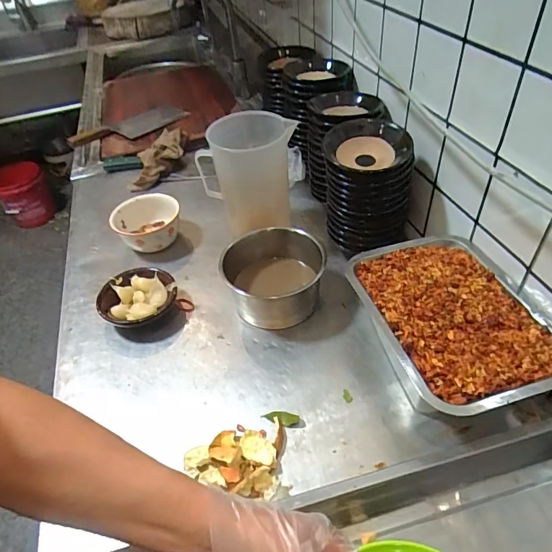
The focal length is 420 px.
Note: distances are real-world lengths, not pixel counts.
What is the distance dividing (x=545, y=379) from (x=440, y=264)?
192mm

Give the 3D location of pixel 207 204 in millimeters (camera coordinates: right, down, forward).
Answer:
(-150, -154, 908)

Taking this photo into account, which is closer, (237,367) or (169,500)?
(169,500)

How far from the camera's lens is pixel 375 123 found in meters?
0.64

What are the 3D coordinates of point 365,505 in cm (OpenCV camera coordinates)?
(9.5, 24.4, 44.5)

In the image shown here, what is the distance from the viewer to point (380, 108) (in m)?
0.69

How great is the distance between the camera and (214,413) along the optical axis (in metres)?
0.54

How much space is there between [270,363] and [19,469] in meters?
0.34

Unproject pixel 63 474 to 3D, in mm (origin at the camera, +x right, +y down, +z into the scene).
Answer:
(-152, 142, 300)

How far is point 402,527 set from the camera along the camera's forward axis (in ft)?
1.39

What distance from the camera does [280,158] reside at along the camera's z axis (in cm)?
69.5

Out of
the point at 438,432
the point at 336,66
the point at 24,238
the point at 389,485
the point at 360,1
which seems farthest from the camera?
the point at 24,238

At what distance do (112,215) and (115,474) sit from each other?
1.852ft

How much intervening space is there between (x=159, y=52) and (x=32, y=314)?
1.20 meters

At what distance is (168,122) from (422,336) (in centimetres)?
91.4

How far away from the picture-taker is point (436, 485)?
43.9cm

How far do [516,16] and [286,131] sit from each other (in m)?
0.35

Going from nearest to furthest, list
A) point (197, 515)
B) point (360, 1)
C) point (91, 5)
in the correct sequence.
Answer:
point (197, 515)
point (360, 1)
point (91, 5)

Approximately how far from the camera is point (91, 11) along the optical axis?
1664 millimetres

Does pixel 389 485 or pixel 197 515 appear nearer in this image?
pixel 197 515

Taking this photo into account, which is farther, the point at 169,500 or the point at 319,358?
the point at 319,358

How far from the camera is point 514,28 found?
0.59 meters

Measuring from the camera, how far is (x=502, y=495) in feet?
1.43
